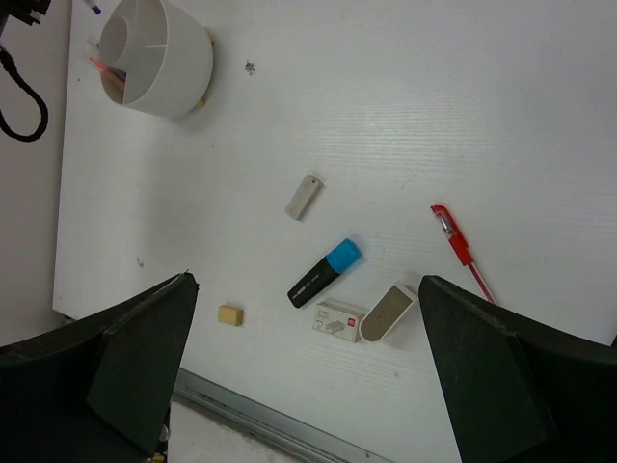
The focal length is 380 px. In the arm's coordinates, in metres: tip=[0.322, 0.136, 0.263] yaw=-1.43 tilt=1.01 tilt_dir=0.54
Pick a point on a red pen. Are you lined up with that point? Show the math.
Red pen: pixel (455, 236)
Going straight down, the gripper lands at: (447, 259)
Gap right in the picture: about 0.009 m
Gap up in the picture: about 0.022 m
Picture right, in the arm's axes = (cos(yaw), sin(yaw)) = (cos(-1.43), sin(-1.43)) = (0.140, -0.990)
Picture up, in the arm's axes = (-sin(yaw), cos(yaw)) = (0.990, 0.140)
Move = gap right * picture right + gap up * picture up = 0.009 * (0.140, -0.990) + 0.022 * (0.990, 0.140) = (0.023, -0.006) m
New position = tip + move = (0.322, 0.136) + (0.023, -0.006) = (0.345, 0.130) m
Distance to move = sqrt(0.023^2 + (-0.006)^2) = 0.024 m
Lined up (within 0.02 m)? 0.024 >= 0.02, so no
